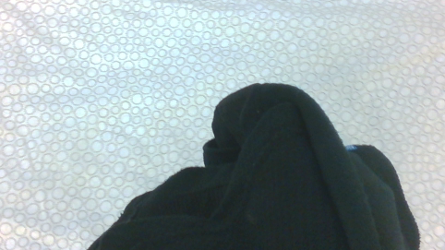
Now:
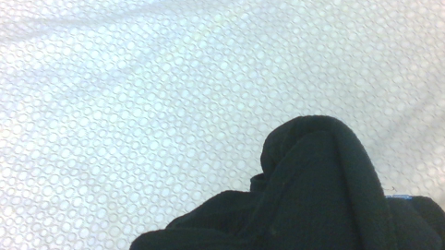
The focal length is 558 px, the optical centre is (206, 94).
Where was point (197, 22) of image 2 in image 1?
[417, 41]
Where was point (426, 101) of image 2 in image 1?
out of view
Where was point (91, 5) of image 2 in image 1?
out of view
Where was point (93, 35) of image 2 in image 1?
[294, 23]
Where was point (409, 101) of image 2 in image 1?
out of view
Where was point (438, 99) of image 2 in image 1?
out of view
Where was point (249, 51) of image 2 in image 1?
out of view
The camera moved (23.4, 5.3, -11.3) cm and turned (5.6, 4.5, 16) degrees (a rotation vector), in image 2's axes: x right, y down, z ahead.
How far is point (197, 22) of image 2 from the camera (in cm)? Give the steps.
Match in image 1: (417, 41)
Lens distortion: small
Corrected for the turn = (417, 41) rotated by (-5.6, -4.5, -16) degrees = (353, 47)
Parallax in x = 353 - 197 = 156 px
Pixels from centre = 353 - 206 = 147 px
Depth = (focal length × move right - pixels from centre × move ahead) / parallax = (558 × 23.4 - 147 × (-11.3)) / 156 = (13057.2 - (-1661.1)) / 156 = 14718.3 / 156 = 94.3 cm
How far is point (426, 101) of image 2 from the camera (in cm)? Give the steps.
Match in image 1: out of view, so can't triangulate
Estimated depth ≈ 87.7 cm
